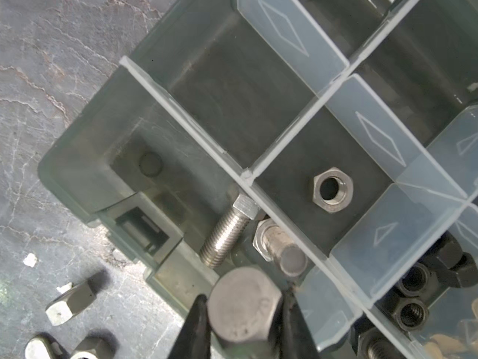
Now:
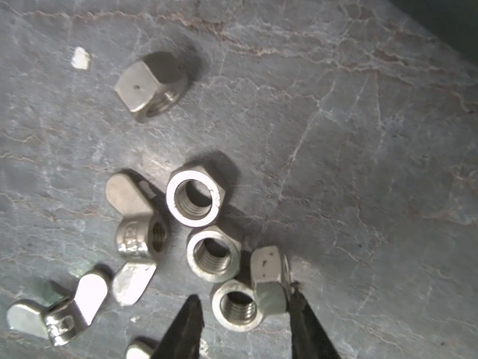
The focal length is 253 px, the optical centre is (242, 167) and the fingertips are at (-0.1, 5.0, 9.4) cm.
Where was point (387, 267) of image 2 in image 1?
out of view
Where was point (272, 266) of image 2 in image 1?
out of view
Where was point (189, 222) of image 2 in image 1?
out of view
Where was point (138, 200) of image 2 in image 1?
out of view
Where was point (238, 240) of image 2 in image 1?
out of view
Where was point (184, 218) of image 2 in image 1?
out of view
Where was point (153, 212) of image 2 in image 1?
out of view
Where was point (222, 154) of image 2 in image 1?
[112, 335]
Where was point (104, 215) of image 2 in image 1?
out of view
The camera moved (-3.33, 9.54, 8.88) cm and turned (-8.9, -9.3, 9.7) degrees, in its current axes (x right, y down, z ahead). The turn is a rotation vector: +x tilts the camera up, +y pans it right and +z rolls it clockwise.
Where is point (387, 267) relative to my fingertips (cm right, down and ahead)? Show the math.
Match in image 1: out of view, so can't triangulate
Depth ≈ 11.0 cm
Right of the camera ≈ 6.3 cm
Down from the camera ≈ 4.1 cm
Offset = (right, down, depth) − fingertips = (6.3, 4.1, 11.0) − (-0.1, 5.0, 9.4) = (6.4, -0.9, 1.6) cm
Between the fingers? no
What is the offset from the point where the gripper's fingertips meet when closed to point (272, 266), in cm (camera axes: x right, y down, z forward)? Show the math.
Match in image 1: out of view, so can't triangulate
Depth ≈ 9.7 cm
Right of the camera ≈ 1.1 cm
Down from the camera ≈ 3.6 cm
Offset = (right, down, depth) − fingertips = (1.1, 3.6, 9.7) − (-0.1, 5.0, 9.4) = (1.2, -1.4, 0.3) cm
Between the fingers? maybe
